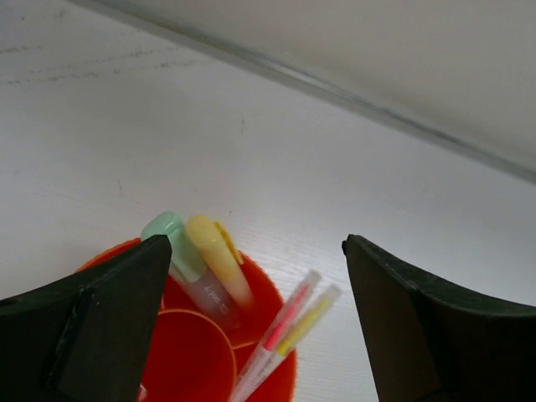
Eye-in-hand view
### Could you estimate how far the orange cup at pixel (194, 359) is from the fingertips of the gripper? Report lengths in centimetres. Number only.
9.4

